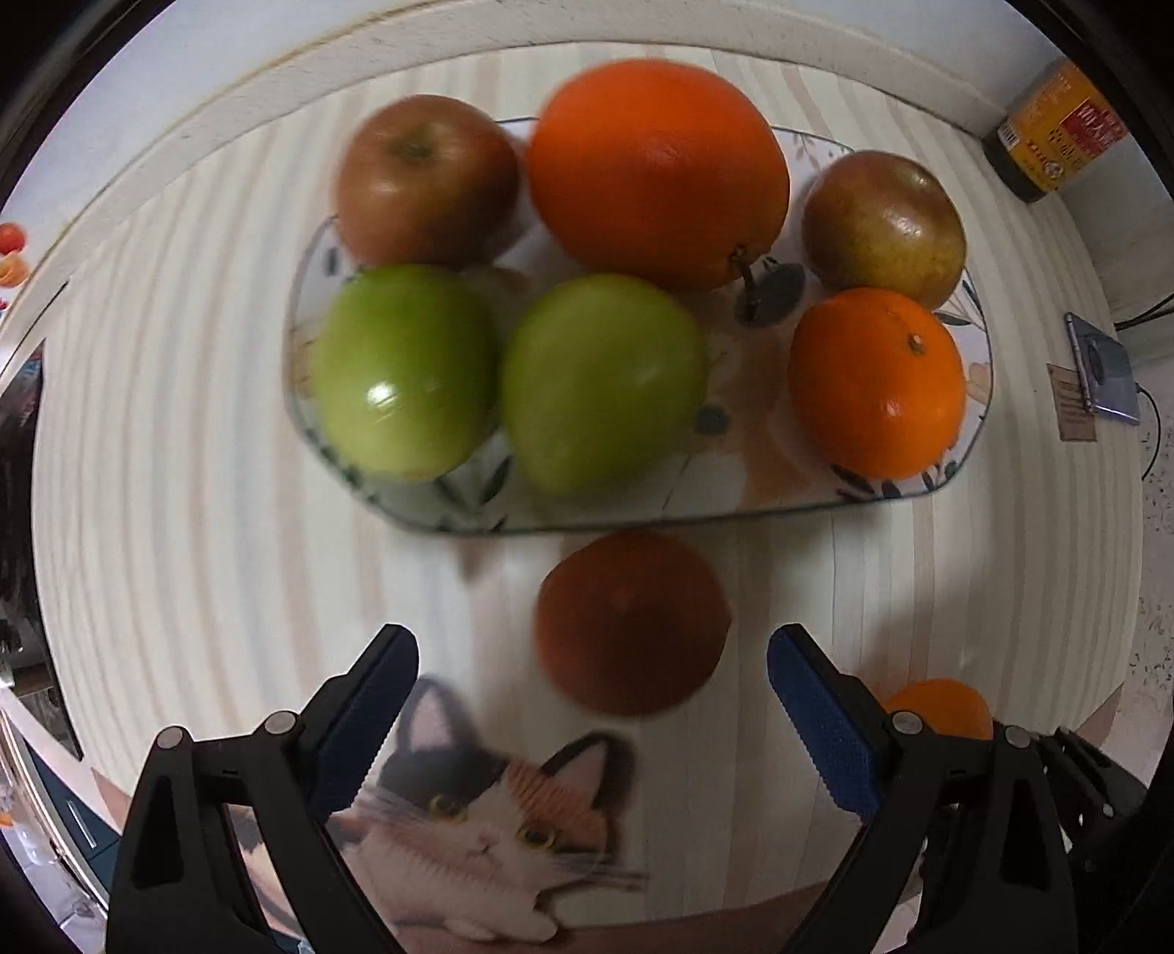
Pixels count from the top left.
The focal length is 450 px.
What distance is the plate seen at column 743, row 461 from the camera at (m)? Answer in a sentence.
Seen from the camera, the plate seen at column 743, row 461 lies at a depth of 0.137 meters.
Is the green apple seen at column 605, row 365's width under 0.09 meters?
yes
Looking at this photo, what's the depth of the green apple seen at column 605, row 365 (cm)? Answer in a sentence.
In camera coordinates, the green apple seen at column 605, row 365 has a depth of 9.4 centimeters.
